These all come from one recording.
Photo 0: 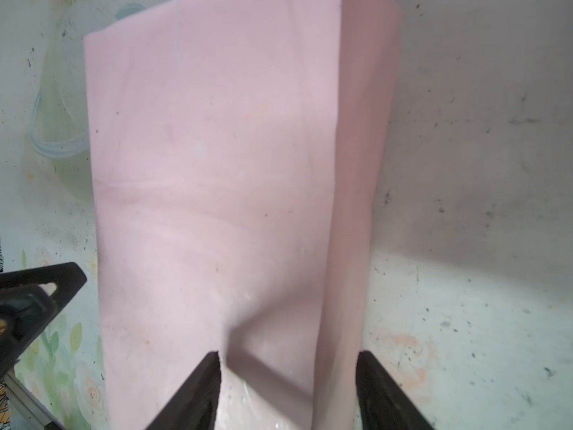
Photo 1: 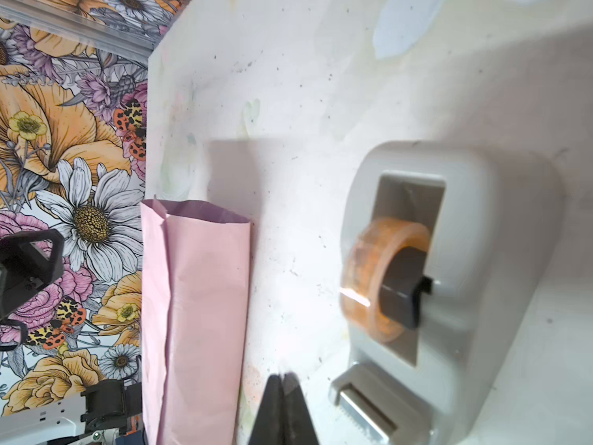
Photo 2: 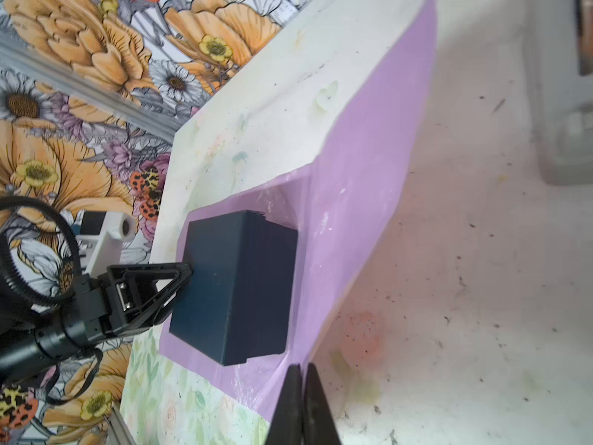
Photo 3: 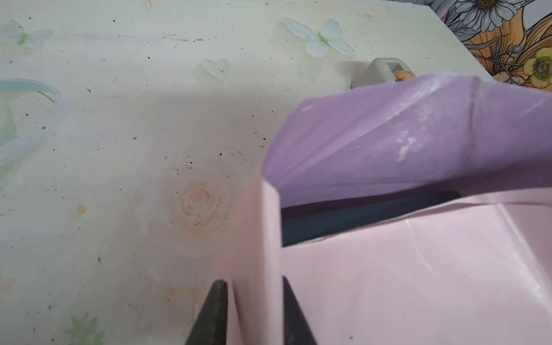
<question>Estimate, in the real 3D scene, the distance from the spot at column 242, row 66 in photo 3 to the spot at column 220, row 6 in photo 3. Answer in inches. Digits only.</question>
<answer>4.4</answer>
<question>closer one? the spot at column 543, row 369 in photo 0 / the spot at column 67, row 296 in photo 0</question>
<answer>spot at column 543, row 369 in photo 0</answer>
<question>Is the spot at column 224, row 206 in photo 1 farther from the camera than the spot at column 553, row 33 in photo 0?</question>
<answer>yes</answer>
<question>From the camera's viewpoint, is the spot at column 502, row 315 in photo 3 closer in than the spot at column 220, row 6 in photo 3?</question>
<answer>yes</answer>
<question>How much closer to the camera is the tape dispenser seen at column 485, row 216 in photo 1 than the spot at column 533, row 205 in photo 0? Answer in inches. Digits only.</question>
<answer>1.4</answer>
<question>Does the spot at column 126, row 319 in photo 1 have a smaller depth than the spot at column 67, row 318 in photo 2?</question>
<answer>no</answer>
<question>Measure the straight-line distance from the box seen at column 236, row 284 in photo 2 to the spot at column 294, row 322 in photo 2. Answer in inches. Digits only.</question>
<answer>2.9</answer>
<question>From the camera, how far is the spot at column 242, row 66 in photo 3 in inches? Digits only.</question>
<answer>13.3</answer>
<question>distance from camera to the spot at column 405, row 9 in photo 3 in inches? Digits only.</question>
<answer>22.4</answer>
